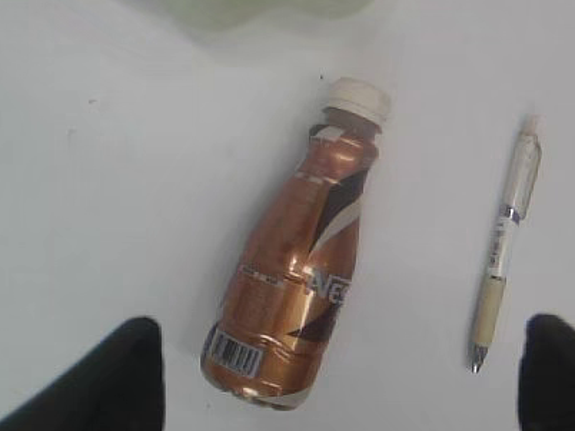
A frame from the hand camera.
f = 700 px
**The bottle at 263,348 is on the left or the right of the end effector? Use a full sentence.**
The bottle at 263,348 lies to the gripper's left.

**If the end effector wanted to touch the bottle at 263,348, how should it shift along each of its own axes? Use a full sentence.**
It's 3.4 centimeters to the left, 11.8 centimeters down and 17.8 centimeters forward in the gripper's frame.

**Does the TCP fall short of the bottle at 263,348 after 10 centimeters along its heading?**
yes

